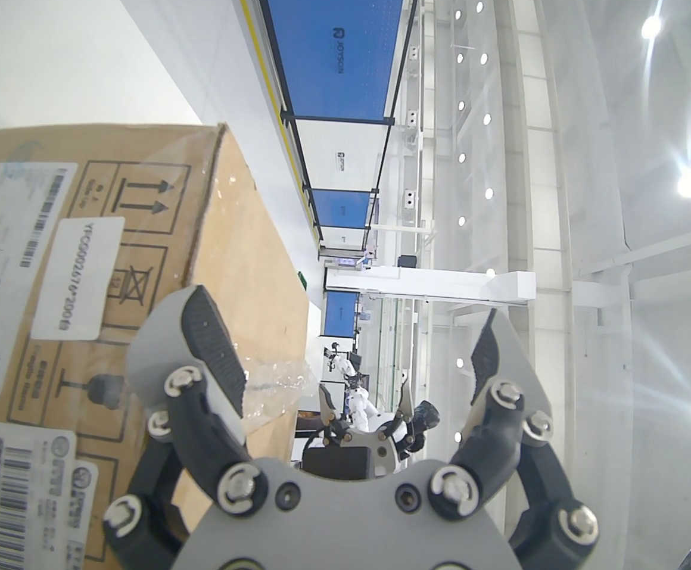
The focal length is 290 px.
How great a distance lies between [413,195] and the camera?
21.699 ft

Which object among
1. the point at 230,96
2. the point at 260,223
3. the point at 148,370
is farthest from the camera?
the point at 230,96

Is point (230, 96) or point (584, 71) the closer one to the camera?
point (230, 96)

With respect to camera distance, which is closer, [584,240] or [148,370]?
[148,370]

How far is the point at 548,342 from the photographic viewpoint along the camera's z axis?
446.6cm

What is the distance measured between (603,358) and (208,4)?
5.548 m

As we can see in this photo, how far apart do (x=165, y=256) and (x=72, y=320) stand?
0.042 m

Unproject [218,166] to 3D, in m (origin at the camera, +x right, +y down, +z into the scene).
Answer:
(-0.055, -0.051, 0.123)

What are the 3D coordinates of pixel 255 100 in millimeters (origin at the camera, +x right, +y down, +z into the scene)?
(-704, -1433, 2222)

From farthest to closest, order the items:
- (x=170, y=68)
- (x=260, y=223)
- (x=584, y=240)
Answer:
1. (x=584, y=240)
2. (x=170, y=68)
3. (x=260, y=223)

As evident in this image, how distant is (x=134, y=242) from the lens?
111 mm

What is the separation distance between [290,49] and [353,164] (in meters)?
1.445

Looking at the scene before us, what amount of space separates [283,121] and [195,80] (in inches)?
63.45

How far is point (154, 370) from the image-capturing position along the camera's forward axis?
8.3cm

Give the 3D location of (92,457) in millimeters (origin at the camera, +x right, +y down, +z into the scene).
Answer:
(-90, 61, 94)

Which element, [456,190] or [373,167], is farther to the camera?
[456,190]

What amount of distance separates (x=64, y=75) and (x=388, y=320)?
23.586 feet

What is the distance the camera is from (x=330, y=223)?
5.165m

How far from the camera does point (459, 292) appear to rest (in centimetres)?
555.4

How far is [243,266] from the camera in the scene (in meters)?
0.162

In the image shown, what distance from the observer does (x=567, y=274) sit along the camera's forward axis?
14.621 ft

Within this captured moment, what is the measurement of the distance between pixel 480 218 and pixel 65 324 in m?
6.573

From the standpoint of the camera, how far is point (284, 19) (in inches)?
78.52
